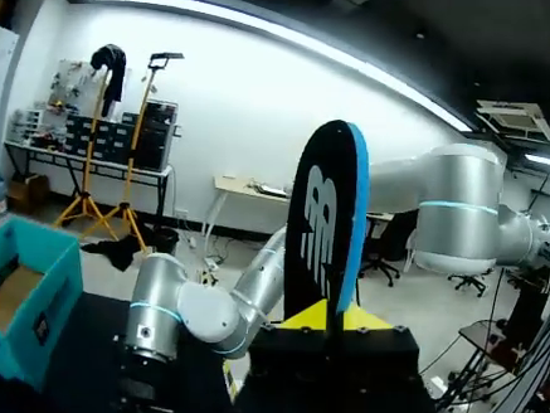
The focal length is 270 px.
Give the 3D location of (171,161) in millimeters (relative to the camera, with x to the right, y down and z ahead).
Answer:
(-1200, -498, 2859)

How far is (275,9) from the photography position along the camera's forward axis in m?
2.345

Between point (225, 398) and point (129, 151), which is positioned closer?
point (225, 398)

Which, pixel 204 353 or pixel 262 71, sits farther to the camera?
pixel 262 71

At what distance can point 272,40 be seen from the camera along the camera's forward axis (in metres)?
2.703

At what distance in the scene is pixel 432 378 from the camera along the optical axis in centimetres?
141.1

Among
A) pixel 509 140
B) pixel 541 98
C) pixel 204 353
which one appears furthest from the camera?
pixel 509 140

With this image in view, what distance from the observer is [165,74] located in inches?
100.16

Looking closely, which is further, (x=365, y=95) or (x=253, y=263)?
(x=365, y=95)

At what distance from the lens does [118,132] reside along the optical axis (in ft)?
7.580

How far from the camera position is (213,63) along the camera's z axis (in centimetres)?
263.9

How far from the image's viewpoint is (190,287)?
431 mm

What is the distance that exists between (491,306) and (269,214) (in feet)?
11.466

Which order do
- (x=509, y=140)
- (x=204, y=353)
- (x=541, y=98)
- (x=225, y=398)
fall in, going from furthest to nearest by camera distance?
(x=509, y=140), (x=541, y=98), (x=204, y=353), (x=225, y=398)

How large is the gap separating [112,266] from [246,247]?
1.632 m

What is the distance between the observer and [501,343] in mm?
691

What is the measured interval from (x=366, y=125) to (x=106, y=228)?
3331 millimetres

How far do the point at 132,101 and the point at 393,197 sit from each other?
3.052 meters

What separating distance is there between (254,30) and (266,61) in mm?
421

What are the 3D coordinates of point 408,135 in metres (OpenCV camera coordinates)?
(1.930, -1.073, 3.461)

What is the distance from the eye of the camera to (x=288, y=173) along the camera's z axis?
3227 mm

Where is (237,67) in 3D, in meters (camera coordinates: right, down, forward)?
(-0.495, -1.559, 2.715)

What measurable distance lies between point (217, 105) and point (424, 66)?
2.748 meters
